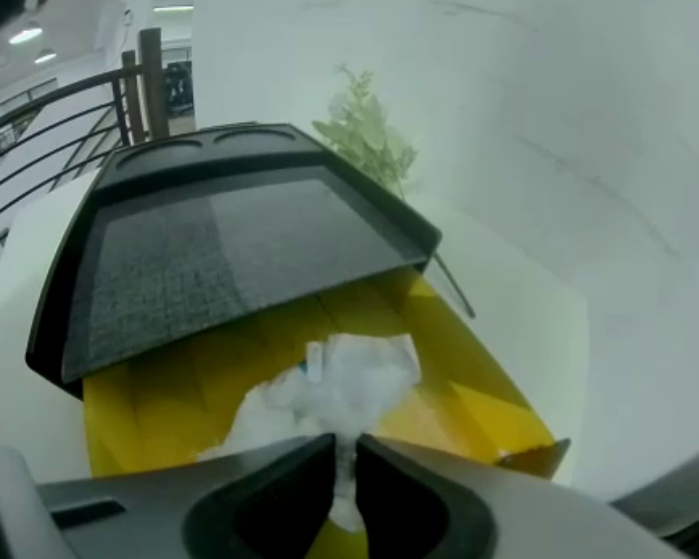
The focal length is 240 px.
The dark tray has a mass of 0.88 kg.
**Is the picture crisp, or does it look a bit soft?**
It looks rather soft and hazy, with little fine detail.

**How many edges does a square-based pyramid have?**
Eight edges

**For this image, determine the depth of the point at pixel (219, 256). Round it.**
12 cm

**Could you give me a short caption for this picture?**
A gripper holds a crumpled white item above a yellow container beside a dark tray.

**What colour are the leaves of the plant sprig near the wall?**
Pale green

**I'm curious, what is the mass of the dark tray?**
The dark tray has a mass of 0.88 kg.

